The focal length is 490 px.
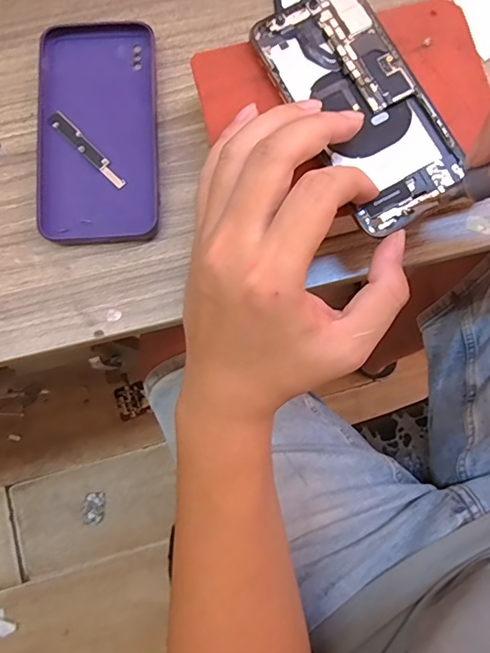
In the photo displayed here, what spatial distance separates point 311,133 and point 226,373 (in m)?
0.124

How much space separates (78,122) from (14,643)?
1.046m

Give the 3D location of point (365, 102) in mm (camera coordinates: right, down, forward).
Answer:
(67, -125, 264)

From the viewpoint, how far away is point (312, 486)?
1.401 feet

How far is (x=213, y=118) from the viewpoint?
0.891ft

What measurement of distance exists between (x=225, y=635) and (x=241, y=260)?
22.0 cm

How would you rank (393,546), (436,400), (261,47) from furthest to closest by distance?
(436,400) > (393,546) > (261,47)

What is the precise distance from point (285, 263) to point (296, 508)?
27.2cm

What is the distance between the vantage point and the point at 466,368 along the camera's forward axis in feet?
1.604

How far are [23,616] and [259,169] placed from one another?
107.1 cm

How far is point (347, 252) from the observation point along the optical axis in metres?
0.298

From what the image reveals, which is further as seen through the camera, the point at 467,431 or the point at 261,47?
the point at 467,431

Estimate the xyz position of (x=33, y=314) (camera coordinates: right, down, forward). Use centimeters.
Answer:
(-12.8, -0.8, 30.1)

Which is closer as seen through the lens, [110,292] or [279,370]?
[279,370]

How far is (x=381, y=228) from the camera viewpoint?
0.833 feet

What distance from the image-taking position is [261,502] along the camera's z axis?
27.9 cm

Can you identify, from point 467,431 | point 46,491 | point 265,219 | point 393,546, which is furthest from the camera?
point 46,491

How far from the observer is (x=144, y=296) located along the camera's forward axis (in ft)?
0.982

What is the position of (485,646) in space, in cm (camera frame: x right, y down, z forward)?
(14.1, 18.7, 28.7)

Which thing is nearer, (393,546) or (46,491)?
(393,546)

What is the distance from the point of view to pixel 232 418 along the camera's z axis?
0.260 metres

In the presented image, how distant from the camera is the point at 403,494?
43.5 centimetres

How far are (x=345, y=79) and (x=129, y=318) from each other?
187 millimetres
